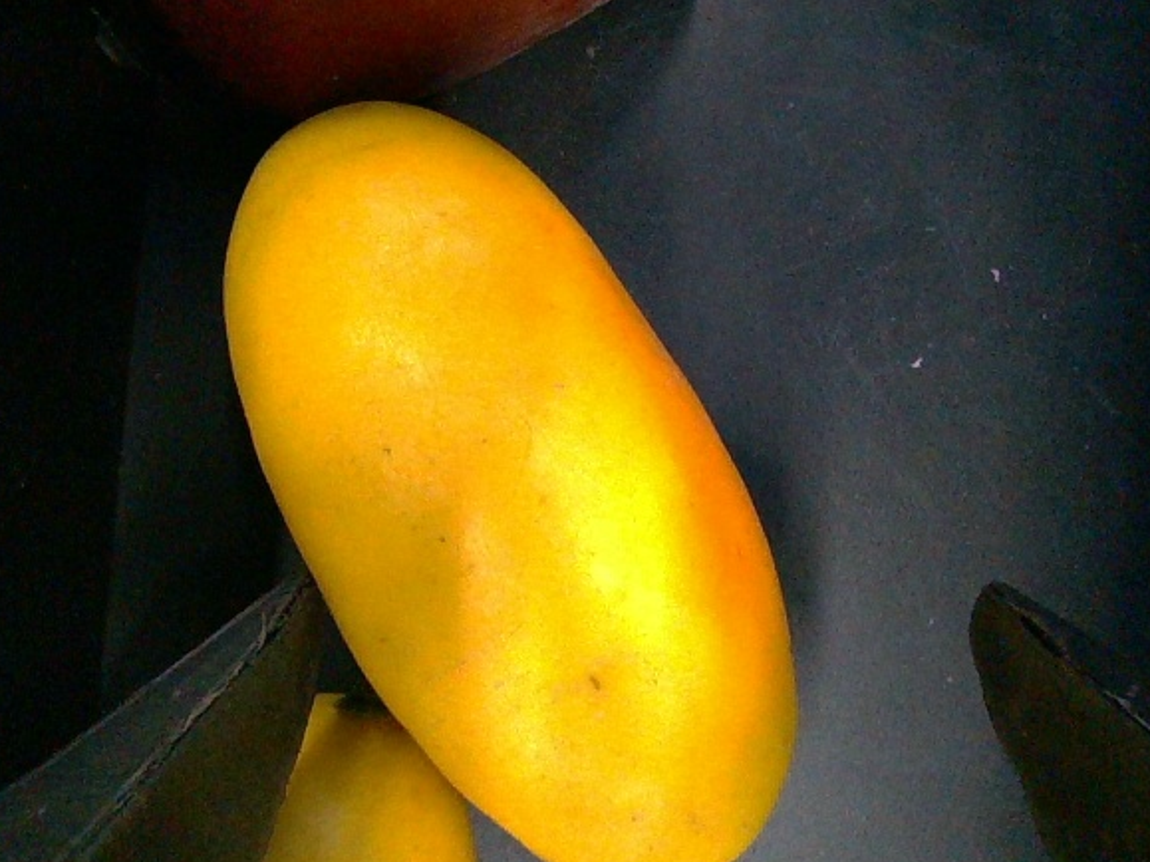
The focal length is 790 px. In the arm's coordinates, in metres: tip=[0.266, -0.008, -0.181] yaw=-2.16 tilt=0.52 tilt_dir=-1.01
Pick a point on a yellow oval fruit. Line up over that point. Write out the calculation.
Yellow oval fruit: at (509, 489)
Spot straight below the gripper: (640, 598)
Gap right in the picture ~ -0.018 m
Gap up in the picture ~ 0.014 m
Picture right, in the arm's axes = (cos(yaw), sin(yaw)) = (cos(-2.16), sin(-2.16)) = (-0.556, -0.831)
Picture up, in the arm's axes = (-sin(yaw), cos(yaw)) = (0.831, -0.556)
Move = gap right * picture right + gap up * picture up = -0.018 * (-0.556, -0.831) + 0.014 * (0.831, -0.556) = (0.022, 0.007) m
Goal = tip + move = (0.266, -0.008) + (0.022, 0.007) = (0.288, -0.001) m
Length of the move = sqrt(0.022**2 + 0.007**2) = 0.023 m
Lined up before the move (within 0.02 m)? 0.023 >= 0.02, so no
